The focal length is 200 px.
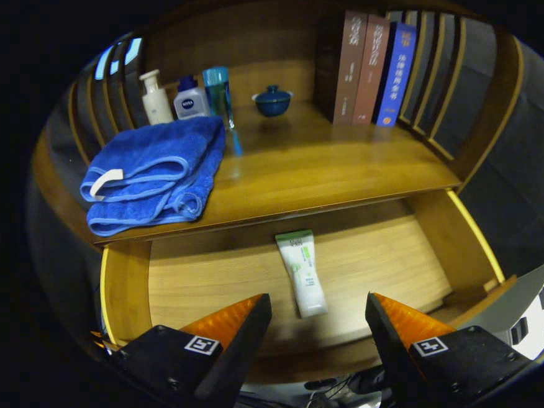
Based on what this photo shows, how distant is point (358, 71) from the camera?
0.228 meters

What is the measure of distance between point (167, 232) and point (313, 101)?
414 mm

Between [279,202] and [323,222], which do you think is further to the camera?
[323,222]

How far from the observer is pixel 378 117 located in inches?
11.65

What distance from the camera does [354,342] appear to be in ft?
0.603

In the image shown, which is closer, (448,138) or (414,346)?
(414,346)

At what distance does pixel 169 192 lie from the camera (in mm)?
193

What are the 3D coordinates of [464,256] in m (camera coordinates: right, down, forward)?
(0.246, 0.077, 0.167)

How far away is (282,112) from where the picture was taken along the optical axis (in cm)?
35.0

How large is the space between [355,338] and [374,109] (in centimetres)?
41.6

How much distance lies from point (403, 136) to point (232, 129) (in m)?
0.305

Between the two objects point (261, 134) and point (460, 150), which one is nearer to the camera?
point (460, 150)

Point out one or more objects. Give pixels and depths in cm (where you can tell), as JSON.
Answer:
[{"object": "cream pump bottle", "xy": [155, 97]}, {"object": "countertop", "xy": [318, 164], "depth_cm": 24.6}, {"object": "folded blue towel", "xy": [153, 171], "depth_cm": 19.3}, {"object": "books", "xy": [371, 68], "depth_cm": 21.8}, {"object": "blue lidded cup", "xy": [272, 100], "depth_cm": 31.4}, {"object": "white-and-green tube", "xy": [302, 273], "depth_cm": 24.8}]

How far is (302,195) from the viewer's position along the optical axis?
213 mm

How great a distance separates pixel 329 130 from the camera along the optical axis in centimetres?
30.9

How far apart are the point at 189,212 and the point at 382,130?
334 millimetres

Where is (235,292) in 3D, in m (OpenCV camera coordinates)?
(-0.056, 0.135, 0.252)

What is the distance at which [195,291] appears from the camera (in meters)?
0.259
